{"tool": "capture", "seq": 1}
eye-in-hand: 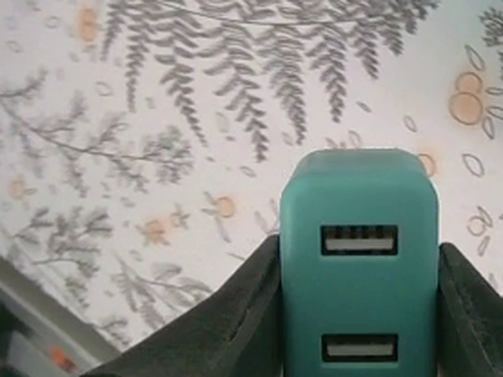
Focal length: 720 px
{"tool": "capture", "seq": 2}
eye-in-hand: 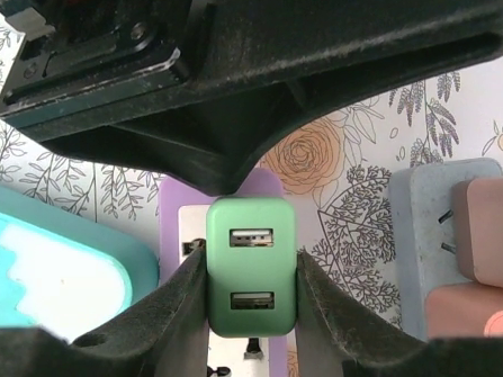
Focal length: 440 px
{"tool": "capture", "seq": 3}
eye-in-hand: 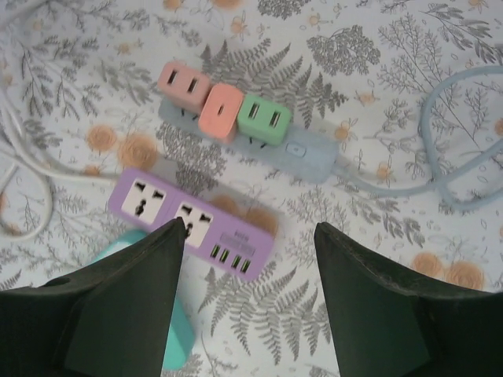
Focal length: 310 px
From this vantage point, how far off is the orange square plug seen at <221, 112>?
Looks like 25.2 centimetres.
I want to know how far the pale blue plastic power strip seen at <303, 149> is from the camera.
The depth is 28.9 centimetres.
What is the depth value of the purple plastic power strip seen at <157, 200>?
Close to 29.1 centimetres.
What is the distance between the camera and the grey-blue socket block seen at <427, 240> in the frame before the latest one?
18.4 centimetres or so.
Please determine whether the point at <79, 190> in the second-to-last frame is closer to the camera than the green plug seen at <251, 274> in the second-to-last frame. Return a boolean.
False
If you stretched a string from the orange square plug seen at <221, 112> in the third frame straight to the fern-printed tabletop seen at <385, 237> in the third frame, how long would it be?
My estimate is 20.6 centimetres.
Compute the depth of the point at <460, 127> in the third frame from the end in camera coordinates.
I'd estimate 21.9 centimetres.
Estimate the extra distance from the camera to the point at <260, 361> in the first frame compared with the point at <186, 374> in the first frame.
Something like 2.5 centimetres.
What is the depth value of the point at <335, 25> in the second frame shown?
Somewhere near 6.9 centimetres.
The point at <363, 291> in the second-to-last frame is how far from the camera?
Roughly 20.9 centimetres.
